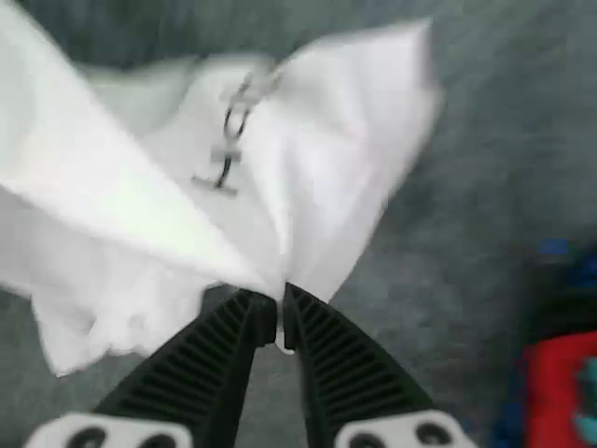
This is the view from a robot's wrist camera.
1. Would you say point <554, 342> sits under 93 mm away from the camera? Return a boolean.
false
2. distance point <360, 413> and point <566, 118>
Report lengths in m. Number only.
0.221
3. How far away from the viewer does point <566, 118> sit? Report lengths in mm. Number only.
231
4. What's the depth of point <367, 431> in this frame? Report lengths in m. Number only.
0.075
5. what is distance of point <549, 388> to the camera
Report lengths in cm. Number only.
21.2
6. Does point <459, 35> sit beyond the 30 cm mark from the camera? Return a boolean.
false
